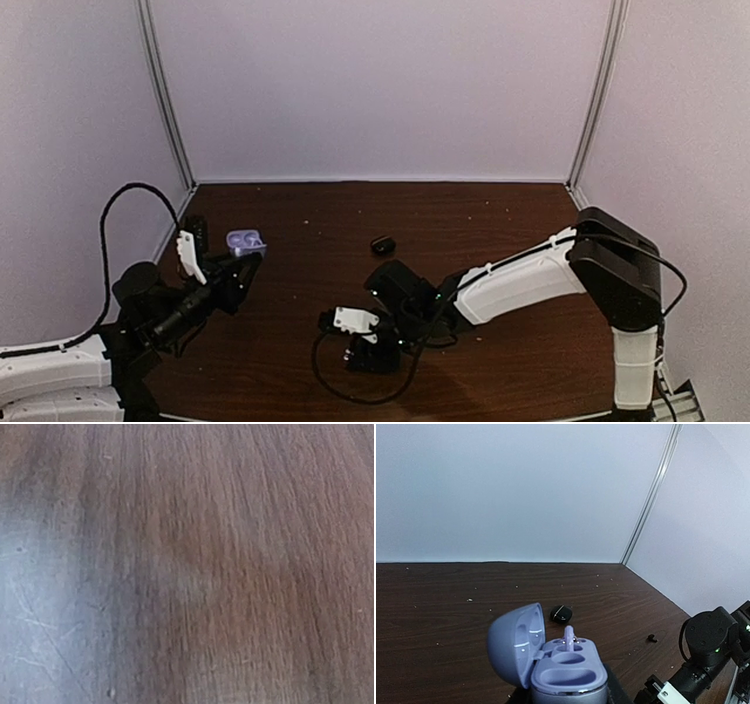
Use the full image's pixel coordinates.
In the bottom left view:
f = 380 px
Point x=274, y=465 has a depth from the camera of 0.133 metres.
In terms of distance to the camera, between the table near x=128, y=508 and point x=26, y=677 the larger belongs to the table near x=128, y=508.
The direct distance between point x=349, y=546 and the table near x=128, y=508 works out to 0.074 metres.
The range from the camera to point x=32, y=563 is 0.116 metres.
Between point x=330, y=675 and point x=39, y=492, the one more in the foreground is point x=330, y=675.
